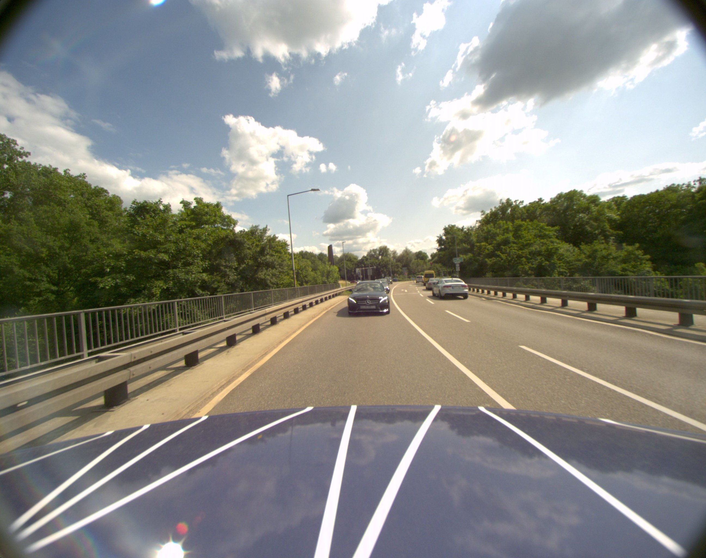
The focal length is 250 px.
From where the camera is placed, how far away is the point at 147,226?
15236mm

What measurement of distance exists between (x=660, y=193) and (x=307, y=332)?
224 feet

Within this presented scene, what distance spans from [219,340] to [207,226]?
1955cm

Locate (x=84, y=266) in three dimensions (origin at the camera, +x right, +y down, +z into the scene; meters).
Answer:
(-25.34, -1.41, 23.23)

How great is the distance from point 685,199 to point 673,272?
1614cm

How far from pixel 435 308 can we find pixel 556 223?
49.7 meters

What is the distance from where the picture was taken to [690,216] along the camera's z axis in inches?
1532

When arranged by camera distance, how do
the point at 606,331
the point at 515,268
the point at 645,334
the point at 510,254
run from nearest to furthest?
the point at 645,334, the point at 606,331, the point at 515,268, the point at 510,254

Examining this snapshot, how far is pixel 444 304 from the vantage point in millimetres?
14703

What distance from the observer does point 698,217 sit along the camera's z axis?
40.0 metres

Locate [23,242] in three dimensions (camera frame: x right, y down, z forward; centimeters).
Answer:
(-2840, -342, 2130)

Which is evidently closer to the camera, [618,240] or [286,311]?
[286,311]

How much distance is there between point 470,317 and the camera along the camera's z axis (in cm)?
985

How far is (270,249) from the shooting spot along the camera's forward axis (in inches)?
789

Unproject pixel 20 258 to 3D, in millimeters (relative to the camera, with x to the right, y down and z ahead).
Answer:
(-27668, -1941, 20515)

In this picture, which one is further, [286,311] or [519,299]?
[519,299]

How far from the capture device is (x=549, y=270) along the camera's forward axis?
105 feet

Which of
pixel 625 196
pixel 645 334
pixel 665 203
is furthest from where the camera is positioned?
pixel 625 196

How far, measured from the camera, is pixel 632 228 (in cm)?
4776

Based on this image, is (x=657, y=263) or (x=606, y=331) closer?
(x=606, y=331)

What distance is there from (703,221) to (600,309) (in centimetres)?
5096

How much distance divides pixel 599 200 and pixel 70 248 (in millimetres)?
76675

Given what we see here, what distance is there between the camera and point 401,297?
21.2m
